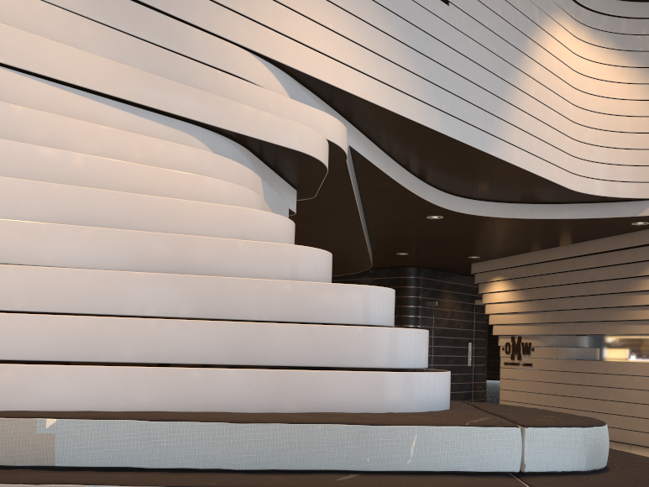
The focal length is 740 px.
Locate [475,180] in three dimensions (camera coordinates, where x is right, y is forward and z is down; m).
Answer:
(1.53, 7.62, -0.62)

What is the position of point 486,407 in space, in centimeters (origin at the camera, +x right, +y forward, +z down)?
(73, 328, 74)

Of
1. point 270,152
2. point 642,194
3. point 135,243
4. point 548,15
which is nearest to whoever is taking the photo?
point 135,243

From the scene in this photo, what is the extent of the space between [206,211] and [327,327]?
81 centimetres

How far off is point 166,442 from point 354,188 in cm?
442

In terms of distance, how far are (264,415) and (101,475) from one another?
0.60 metres

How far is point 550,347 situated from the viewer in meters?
11.4

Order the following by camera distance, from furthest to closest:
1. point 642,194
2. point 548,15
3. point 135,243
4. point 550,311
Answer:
point 550,311
point 642,194
point 548,15
point 135,243

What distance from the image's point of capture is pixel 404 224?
30.3 feet

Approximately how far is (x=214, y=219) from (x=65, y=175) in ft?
2.16

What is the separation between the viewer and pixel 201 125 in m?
4.12

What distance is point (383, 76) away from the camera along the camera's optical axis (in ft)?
17.9

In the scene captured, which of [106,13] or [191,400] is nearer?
[191,400]

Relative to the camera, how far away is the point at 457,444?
250cm

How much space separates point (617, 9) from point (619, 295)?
11.6 ft

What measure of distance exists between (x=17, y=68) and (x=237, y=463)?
206 cm

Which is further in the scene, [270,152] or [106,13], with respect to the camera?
[270,152]

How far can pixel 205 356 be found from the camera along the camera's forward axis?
283 centimetres

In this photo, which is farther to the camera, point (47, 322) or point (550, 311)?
point (550, 311)

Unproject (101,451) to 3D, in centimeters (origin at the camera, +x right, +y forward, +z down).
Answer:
(-73, 237, 68)

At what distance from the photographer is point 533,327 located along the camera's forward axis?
1146 cm

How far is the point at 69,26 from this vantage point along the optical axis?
359 cm

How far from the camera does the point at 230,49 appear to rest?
4355 millimetres
